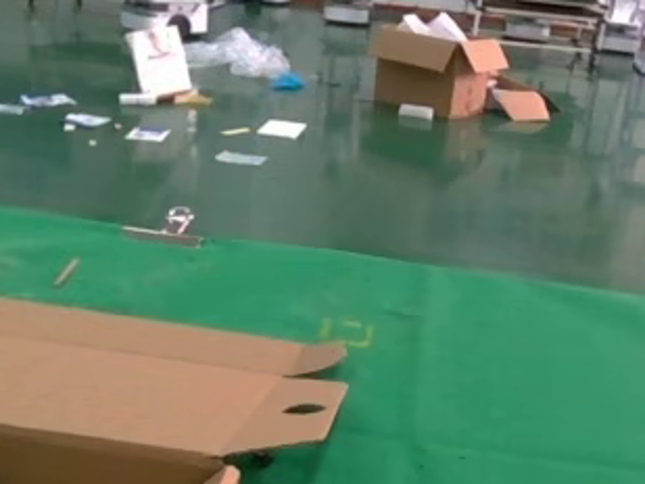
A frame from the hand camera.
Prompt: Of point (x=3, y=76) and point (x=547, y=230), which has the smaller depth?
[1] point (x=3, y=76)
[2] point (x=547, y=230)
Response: 2

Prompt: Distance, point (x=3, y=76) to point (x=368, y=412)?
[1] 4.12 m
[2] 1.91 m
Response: 1

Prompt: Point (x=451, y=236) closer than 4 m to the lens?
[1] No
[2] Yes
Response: 2

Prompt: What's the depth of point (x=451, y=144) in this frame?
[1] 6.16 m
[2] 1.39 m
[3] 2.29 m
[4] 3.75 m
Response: 4

